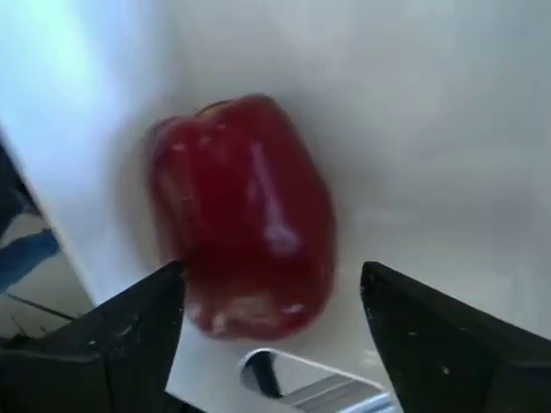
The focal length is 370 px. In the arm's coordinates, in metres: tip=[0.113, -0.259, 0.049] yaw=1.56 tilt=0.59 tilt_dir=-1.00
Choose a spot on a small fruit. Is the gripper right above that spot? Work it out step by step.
Small fruit: pixel (246, 218)
Going straight down, the gripper lands at: (275, 269)
Error right in the image ≈ -0.011 m
Error up in the image ≈ 0.014 m
Image right, in the arm's axes = (cos(yaw), sin(yaw)) = (cos(1.56), sin(1.56)) = (0.011, 1.000)
Image up, in the arm's axes = (-sin(yaw), cos(yaw)) = (-1.000, 0.011)
Move = error right * image right + error up * image up = -0.011 * (0.011, 1.000) + 0.014 * (-1.000, 0.011) = (-0.014, -0.011) m
Target = tip + move = (0.113, -0.259) + (-0.014, -0.011) = (0.099, -0.270) m
Distance to move = sqrt((-0.014)^2 + (-0.011)^2) = 0.018 m
Lined up (within 0.02 m)? 0.018 < 0.02, so yes
